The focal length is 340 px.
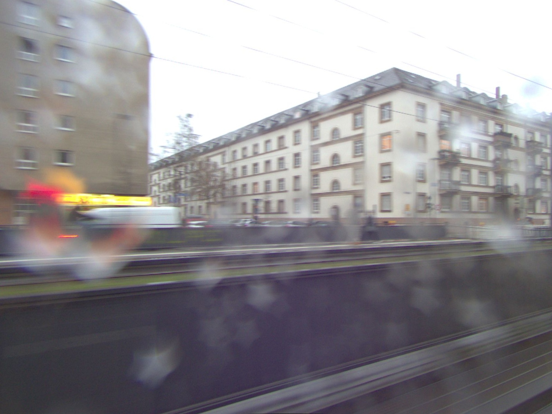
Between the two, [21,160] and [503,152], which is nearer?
[21,160]

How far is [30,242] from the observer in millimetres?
10996

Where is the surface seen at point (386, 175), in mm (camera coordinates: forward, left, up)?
(36647, -12152, 3277)

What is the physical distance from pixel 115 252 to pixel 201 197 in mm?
54791

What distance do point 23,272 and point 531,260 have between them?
10568 millimetres

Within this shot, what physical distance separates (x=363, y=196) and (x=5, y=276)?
3463 cm

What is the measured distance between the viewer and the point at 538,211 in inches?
1894

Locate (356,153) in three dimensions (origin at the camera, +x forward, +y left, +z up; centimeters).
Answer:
(3979, -954, 609)

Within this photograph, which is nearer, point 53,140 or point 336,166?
point 53,140

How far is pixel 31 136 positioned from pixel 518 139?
5623 centimetres

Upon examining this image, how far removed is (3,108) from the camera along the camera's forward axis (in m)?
26.5

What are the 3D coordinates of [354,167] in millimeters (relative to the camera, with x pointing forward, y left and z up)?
(40218, -9341, 4491)

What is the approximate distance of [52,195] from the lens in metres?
28.9

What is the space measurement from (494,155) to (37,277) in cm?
4796

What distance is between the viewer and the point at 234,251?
11408 millimetres

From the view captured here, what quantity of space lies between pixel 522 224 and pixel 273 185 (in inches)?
1361

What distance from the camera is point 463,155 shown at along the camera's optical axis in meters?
40.1

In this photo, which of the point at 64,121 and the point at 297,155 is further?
the point at 297,155

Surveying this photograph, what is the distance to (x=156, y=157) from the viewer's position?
3735cm

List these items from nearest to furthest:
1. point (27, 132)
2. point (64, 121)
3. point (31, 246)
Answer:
point (31, 246) < point (27, 132) < point (64, 121)

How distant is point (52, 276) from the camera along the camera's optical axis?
32.4ft

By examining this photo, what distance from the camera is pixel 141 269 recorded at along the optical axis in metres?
10.0

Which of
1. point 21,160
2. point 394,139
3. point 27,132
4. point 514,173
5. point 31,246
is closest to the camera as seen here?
point 31,246
